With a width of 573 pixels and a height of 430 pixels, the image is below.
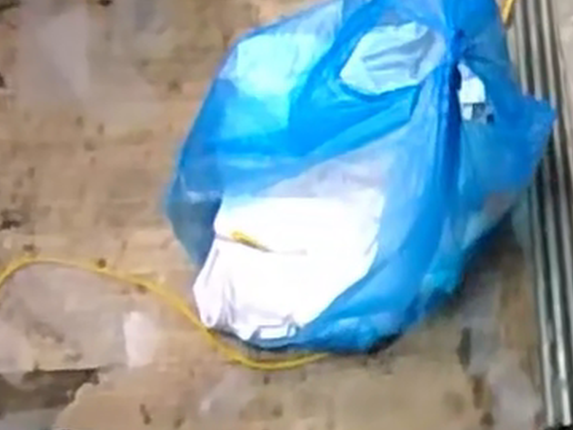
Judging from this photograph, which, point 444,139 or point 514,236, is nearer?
point 444,139

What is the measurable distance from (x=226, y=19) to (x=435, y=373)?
0.686m

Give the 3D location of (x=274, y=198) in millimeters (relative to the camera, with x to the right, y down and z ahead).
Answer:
(-17, -25, 1485)

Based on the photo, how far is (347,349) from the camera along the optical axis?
1473 millimetres

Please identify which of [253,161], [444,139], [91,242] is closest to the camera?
[444,139]

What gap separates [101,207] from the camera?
159.1 centimetres

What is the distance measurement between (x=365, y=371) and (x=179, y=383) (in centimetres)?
27.9

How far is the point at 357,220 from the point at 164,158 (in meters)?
0.353

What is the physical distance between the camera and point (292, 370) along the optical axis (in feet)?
4.931

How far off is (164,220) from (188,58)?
280 mm

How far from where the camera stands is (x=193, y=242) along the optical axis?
61.08 inches

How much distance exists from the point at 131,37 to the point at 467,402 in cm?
80.3

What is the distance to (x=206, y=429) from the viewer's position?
1480 mm

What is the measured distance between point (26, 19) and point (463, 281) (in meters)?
0.841

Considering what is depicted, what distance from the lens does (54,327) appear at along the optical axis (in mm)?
1524

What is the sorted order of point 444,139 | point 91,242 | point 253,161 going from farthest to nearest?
point 91,242, point 253,161, point 444,139

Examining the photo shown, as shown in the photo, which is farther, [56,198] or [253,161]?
[56,198]

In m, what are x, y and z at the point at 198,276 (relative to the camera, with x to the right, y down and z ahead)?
(-0.133, 0.092, 1.516)

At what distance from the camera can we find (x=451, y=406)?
1.467 metres

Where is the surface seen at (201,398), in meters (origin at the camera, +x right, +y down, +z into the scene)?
(-0.125, 0.272, 1.495)

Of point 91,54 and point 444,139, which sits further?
point 91,54

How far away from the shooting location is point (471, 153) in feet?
4.371

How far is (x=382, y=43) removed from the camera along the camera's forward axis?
4.693 ft
